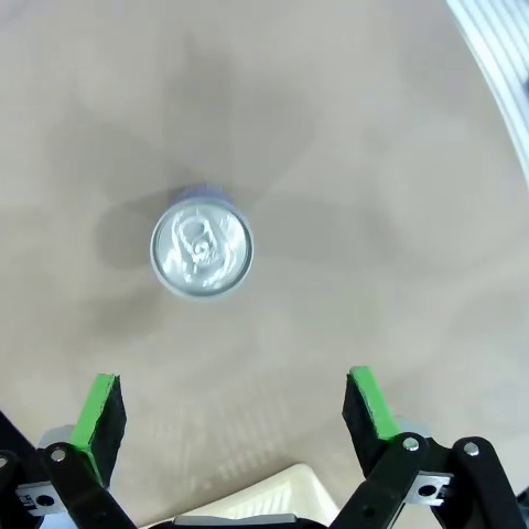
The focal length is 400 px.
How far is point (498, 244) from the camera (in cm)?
35.0
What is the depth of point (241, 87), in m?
0.294
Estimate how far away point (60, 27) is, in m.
0.265
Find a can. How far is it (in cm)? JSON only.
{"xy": [203, 236], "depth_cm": 19.8}
